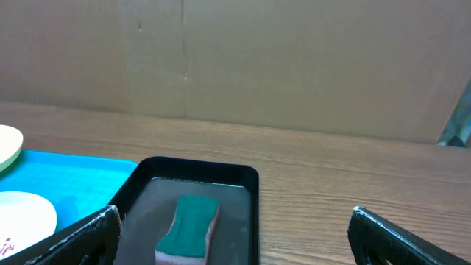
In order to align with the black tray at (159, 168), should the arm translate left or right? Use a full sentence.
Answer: The lateral correction needed for the black tray at (159, 168) is to the left.
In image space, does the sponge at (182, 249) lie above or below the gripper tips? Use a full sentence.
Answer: The sponge at (182, 249) appears below the gripper tips in the shot.
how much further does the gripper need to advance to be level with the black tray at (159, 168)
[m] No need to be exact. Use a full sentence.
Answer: The along-axis distance from the fingertips to the black tray at (159, 168) works out to 0.26 metres.
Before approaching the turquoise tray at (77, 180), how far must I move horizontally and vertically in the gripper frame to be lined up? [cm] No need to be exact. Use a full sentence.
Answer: To line the gripper up with the turquoise tray at (77, 180) in its own frame, it should move 25 centimetres left and 16 centimetres down.
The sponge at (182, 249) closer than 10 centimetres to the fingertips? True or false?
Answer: False
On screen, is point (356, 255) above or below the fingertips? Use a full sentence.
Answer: In the photo, point (356, 255) is below the fingertips.
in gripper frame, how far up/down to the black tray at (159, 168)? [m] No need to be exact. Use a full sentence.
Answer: The TCP, moving up or down in the gripper frame to center on the black tray at (159, 168), needs to go 0.15 metres down.
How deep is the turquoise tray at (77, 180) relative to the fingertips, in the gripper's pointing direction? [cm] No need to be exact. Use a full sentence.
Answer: The gripper's remaining advance to be level with the turquoise tray at (77, 180) is 24 centimetres.
